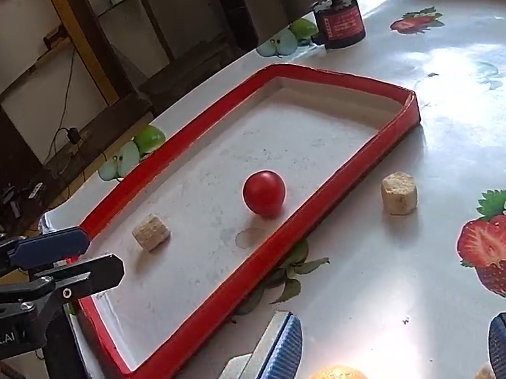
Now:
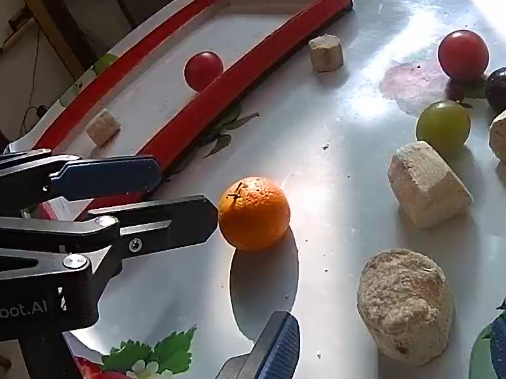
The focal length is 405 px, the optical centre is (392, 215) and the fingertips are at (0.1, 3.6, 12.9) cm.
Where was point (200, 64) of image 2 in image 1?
[260, 185]
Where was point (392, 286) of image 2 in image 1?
out of view
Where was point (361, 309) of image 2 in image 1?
out of view
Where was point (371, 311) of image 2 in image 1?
out of view
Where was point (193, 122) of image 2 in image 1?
[260, 266]
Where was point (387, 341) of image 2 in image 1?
out of view
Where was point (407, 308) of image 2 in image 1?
out of view
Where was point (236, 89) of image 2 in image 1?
[303, 226]
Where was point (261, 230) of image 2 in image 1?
out of view
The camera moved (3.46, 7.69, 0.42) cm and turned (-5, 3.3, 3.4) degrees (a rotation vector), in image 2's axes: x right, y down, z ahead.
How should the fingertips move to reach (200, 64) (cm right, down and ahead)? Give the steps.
Match in image 1: (260, 185)
Lens distortion: too large to triangulate
Depth by eye ~ 26.5 cm
Right of the camera ~ -14.5 cm
Down from the camera ~ -11.5 cm
Offset = (right, down, depth) - fingertips = (-14.5, -11.5, 26.5) - (0.1, 3.6, 12.9) = (-14.6, -15.1, 13.6) cm
Between the fingers? no
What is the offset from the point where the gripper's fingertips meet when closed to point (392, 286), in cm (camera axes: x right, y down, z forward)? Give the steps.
Match in image 1: out of view, so can't triangulate
Depth by eye ~ 13.6 cm
Right of the camera = (x - centre x) * depth / focal length = (392 - 392) * 13.6 / 405 = 0.0 cm
Down from the camera = (y - centre y) * depth / focal length = (286 - 215) * 13.6 / 405 = 2.4 cm
Offset = (right, down, depth) - fingertips = (0.0, 2.4, 13.6) - (0.1, 3.6, 12.9) = (-0.1, -1.2, 0.7) cm
Between the fingers? maybe
